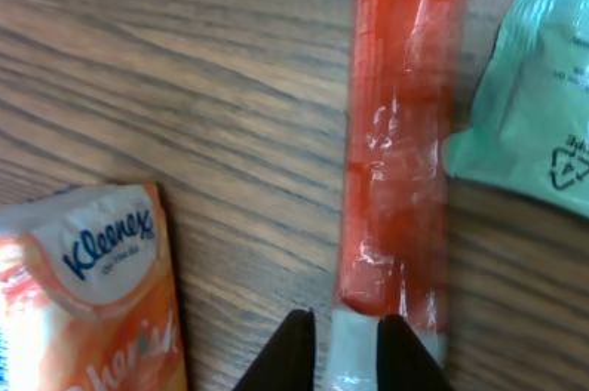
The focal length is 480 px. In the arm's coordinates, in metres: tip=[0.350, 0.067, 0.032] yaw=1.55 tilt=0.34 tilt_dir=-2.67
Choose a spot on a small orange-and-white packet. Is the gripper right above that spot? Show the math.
Small orange-and-white packet: at (52, 267)
Where the gripper would land: (371, 277)
Offset right in the picture ≈ -0.064 m
Offset up in the picture ≈ 0.011 m
Picture right, in the arm's axes = (cos(yaw), sin(yaw)) = (cos(1.55), sin(1.55)) = (0.021, 1.000)
Picture up, in the arm's axes = (-sin(yaw), cos(yaw)) = (-1.000, 0.021)
Move = offset right × picture right + offset up × picture up = -0.064 × (0.021, 1.000) + 0.011 × (-1.000, 0.021) = (-0.012, -0.064) m
Goal = tip + move = (0.350, 0.067) + (-0.012, -0.064) = (0.338, 0.003) m
Distance to move = √((-0.012)² + (-0.064)²) = 0.065 m
Lined up (within 0.02 m)? 0.065 ≥ 0.02, so no
